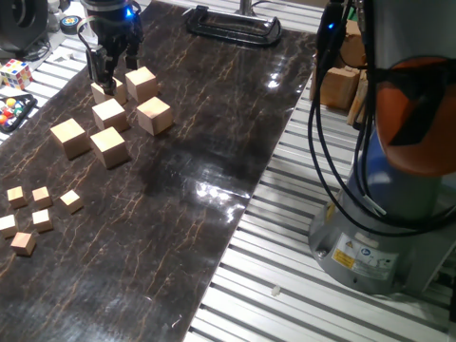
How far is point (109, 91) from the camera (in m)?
0.803
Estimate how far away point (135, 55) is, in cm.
84.1
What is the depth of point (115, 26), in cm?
71.9
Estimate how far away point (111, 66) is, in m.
0.771
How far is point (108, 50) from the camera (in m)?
0.752
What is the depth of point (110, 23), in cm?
71.4
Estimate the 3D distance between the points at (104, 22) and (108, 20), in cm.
0.8
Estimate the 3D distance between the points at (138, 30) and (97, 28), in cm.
11.1
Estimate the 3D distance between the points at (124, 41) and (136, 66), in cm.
8.0
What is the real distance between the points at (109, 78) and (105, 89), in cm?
2.7
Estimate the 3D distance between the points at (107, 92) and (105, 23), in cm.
13.1
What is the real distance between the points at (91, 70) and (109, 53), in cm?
4.4
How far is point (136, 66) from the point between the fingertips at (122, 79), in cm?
4.3
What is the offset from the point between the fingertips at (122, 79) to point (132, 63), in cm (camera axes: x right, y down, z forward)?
1.8, -3.5, 1.7
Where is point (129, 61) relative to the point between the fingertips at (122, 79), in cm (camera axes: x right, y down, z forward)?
1.3, -3.9, 1.7
